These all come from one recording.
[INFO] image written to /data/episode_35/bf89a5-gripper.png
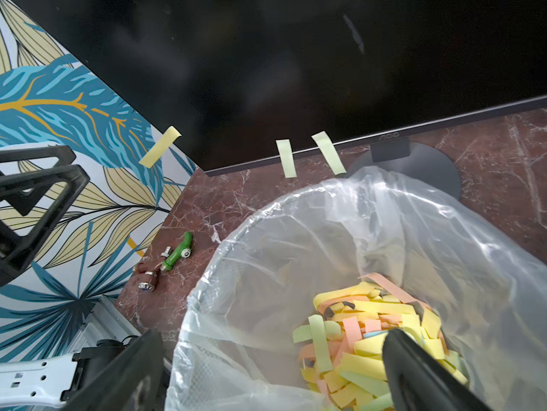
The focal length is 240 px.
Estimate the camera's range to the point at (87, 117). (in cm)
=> 59.2
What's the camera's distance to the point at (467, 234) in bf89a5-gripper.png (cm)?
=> 14.1
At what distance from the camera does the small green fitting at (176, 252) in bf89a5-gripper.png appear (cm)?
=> 61.8
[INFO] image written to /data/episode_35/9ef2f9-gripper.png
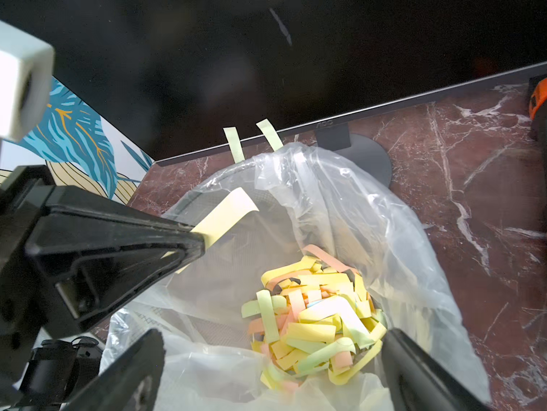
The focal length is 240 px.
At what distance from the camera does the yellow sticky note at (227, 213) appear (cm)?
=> 15.3
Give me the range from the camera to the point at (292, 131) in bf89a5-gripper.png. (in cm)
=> 33.1
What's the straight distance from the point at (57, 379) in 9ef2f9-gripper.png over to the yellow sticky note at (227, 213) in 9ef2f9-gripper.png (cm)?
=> 44.1
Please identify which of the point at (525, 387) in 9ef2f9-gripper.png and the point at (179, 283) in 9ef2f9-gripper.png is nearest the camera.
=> point at (179, 283) in 9ef2f9-gripper.png
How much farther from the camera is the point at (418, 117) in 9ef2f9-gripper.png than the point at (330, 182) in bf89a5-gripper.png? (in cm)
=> 30.7
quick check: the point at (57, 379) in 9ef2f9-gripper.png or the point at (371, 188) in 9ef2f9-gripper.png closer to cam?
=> point at (371, 188) in 9ef2f9-gripper.png
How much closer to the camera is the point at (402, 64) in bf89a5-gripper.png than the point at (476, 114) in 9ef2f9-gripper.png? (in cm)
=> 23.0
